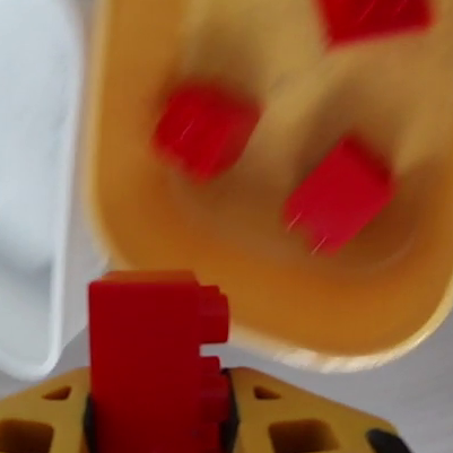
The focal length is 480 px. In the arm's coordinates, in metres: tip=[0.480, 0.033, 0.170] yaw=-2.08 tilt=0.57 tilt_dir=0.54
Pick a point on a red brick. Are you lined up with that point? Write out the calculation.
Red brick: at (157, 348)
Spot straight below the gripper: (180, 392)
Gap right in the picture ≈ 0.002 m
Gap up in the picture ≈ 0.019 m
Picture right, in the arm's axes = (cos(yaw), sin(yaw)) = (cos(-2.08), sin(-2.08)) = (-0.487, -0.873)
Picture up, in the arm's axes = (-sin(yaw), cos(yaw)) = (0.873, -0.487)
Move = gap right × picture right + gap up × picture up = 0.002 × (-0.487, -0.873) + 0.019 × (0.873, -0.487) = (0.016, -0.011) m
Goal = tip + move = (0.480, 0.033) + (0.016, -0.011) = (0.496, 0.022) m
Distance to move = √(0.016² + (-0.011)²) = 0.019 m
Lined up (within 0.02 m)? 0.019 < 0.02, so yes
